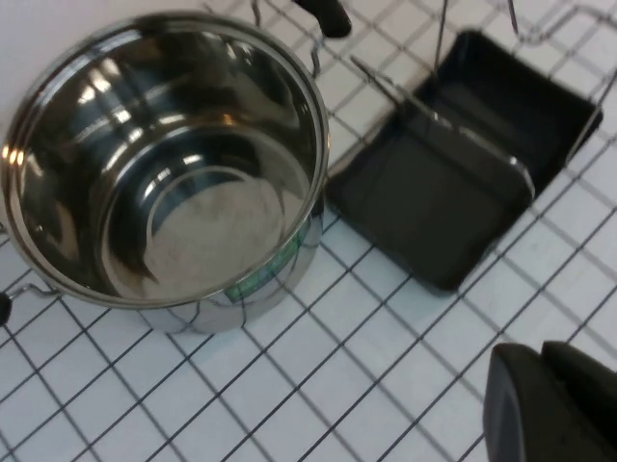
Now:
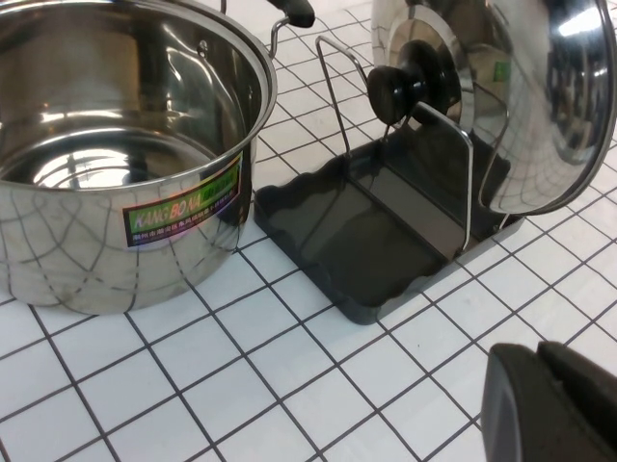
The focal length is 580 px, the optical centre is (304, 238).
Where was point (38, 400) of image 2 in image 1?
[196, 413]
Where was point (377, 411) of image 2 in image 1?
[459, 376]
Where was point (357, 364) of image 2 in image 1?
[437, 334]
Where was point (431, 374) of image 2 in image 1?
[503, 331]
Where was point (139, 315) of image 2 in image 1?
[252, 325]
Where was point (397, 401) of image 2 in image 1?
[475, 364]
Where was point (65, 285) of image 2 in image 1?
[188, 327]
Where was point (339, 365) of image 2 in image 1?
[422, 338]
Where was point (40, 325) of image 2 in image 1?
[178, 349]
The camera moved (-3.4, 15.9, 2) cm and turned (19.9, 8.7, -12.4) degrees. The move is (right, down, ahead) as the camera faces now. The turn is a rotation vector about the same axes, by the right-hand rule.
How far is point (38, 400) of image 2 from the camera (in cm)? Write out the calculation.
Match in image 1: (196, 413)
Lens distortion: small
Without the rotation = (196, 413) rotated by (-19.9, -8.7, 12.4) degrees = (1, 638)
Parallax in y = 638 - 400 = 238 px
Pixels from centre = 638 - 238 = 400 px
Depth = (focal length × move down - pixels from centre × move ahead) / parallax = (580 × 15.9 - 400 × 2) / 238 = (9222 - 800) / 238 = 8422 / 238 = 35.4 cm
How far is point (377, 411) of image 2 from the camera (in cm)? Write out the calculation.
Match in image 1: (459, 376)
Lens distortion: small
Without the rotation = (459, 376) rotated by (-19.9, -8.7, 12.4) degrees = (324, 637)
Parallax in y = 637 - 411 = 226 px
Pixels from centre = 637 - 238 = 399 px
Depth = (focal length × move down - pixels from centre × move ahead) / parallax = (580 × 15.9 - 399 × 2) / 226 = (9222 - 798) / 226 = 8424 / 226 = 37.3 cm
